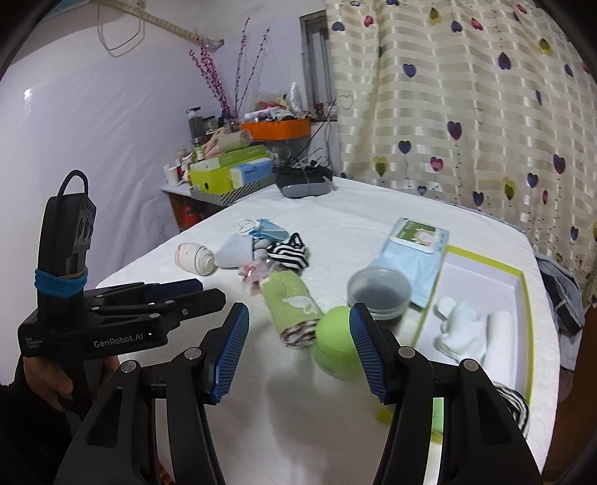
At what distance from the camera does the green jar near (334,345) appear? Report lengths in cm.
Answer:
17.7 cm.
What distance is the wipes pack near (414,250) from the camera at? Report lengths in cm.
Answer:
About 25.6 cm.
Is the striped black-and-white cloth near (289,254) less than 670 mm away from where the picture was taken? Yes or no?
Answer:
yes
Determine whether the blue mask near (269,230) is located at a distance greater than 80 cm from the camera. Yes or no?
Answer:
no
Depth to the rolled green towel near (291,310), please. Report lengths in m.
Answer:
Roughly 0.241 m.
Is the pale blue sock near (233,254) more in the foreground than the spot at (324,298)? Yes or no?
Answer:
no
